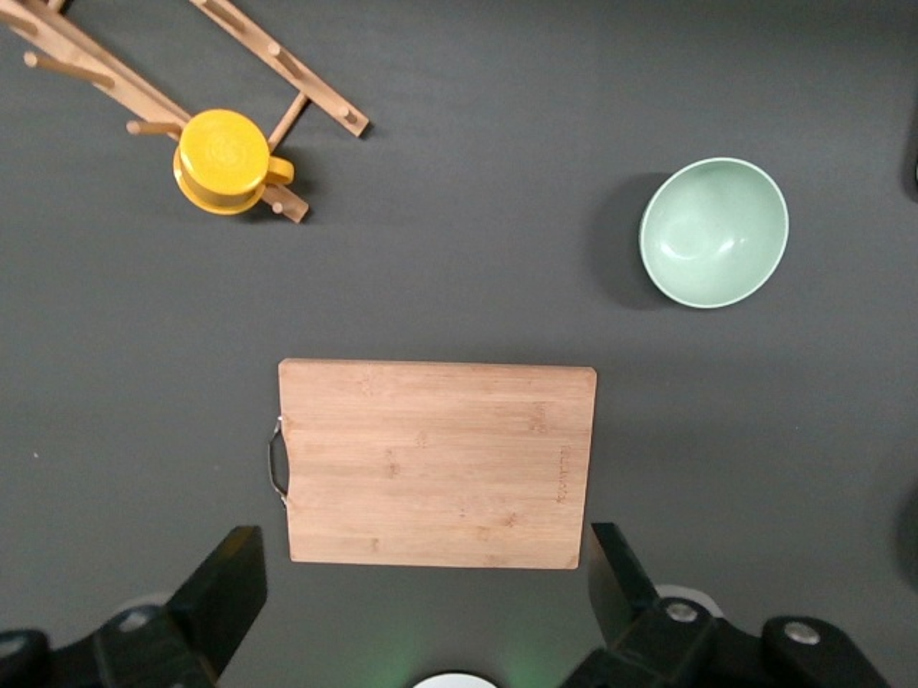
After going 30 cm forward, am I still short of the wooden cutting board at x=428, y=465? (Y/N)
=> Y.
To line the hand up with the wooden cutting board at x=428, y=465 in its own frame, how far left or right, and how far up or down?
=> 2.9 cm to the left; 10.2 cm down.
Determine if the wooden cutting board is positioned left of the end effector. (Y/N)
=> Y.
